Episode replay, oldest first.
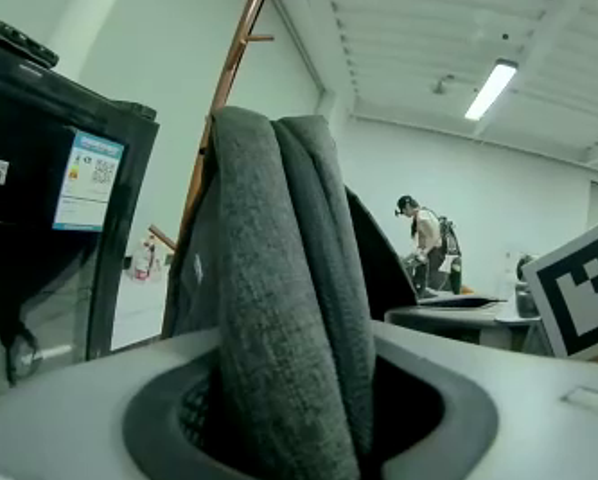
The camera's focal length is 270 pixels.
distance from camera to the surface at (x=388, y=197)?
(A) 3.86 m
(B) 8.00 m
A
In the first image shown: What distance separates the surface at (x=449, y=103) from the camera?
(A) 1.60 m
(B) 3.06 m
B
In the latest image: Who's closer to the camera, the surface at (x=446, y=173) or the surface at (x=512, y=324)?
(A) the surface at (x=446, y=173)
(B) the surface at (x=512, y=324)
B
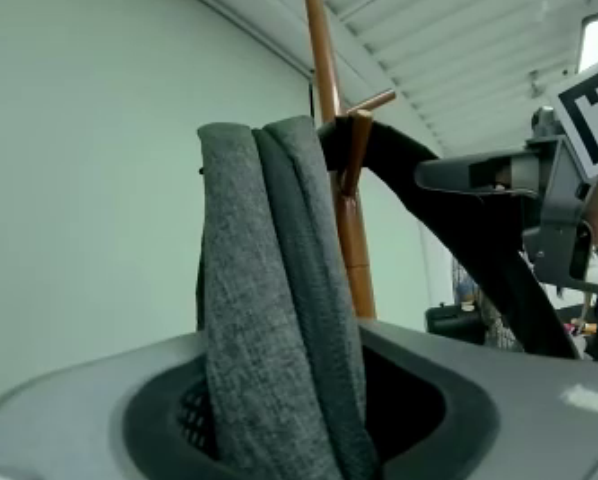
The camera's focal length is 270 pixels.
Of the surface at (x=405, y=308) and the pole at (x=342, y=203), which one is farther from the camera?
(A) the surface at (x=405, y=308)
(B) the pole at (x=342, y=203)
A
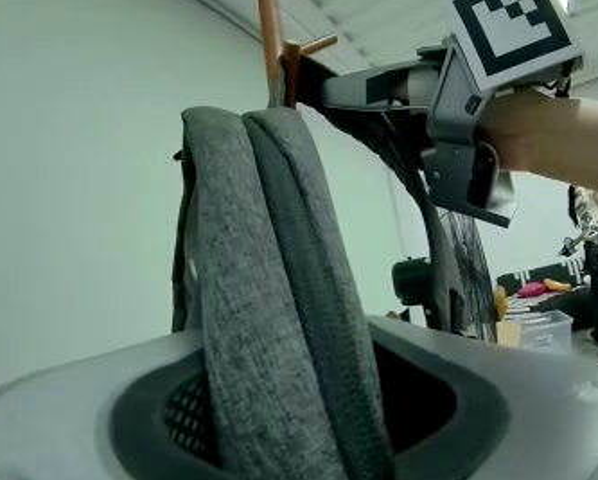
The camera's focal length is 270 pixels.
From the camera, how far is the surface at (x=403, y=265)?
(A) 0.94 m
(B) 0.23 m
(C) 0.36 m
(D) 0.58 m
A
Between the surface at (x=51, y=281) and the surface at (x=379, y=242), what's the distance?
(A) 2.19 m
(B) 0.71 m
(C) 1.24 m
A
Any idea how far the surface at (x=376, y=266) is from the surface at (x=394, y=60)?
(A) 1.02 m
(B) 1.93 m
B
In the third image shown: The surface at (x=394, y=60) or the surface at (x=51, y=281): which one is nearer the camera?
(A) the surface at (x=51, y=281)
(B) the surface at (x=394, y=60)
A
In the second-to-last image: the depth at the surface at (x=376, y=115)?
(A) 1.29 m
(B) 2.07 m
B
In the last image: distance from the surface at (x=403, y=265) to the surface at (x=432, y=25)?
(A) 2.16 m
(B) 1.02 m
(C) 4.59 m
A
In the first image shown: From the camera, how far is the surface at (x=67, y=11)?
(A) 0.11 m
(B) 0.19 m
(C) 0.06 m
B
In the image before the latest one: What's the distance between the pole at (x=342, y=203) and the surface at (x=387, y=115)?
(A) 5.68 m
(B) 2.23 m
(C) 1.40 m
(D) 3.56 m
B
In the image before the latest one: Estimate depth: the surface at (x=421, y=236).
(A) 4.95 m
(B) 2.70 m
B
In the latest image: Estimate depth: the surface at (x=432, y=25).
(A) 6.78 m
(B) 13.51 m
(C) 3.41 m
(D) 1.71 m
D
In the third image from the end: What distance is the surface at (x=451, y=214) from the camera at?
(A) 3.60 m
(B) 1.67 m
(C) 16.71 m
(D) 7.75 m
A
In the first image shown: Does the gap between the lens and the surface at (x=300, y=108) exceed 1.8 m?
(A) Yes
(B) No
A
